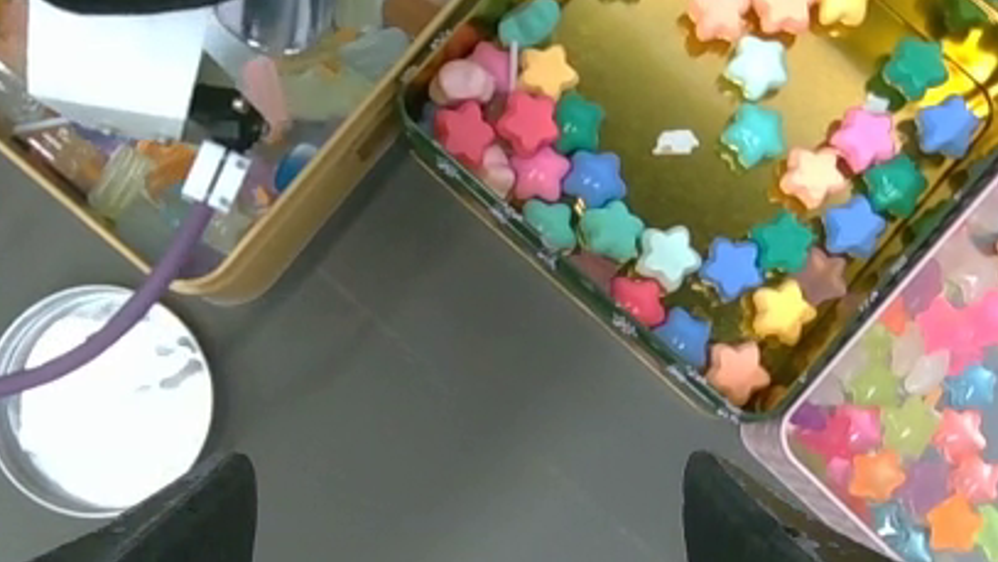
Would the gripper still be short of the square gold-rimmed metal tin at column 648, row 72 after advancing 60 centimetres in the direction it points? Reply YES or NO.
NO.
Is the gripper more to the left than the square gold-rimmed metal tin at column 648, row 72 is? Reply YES or NO.
YES.
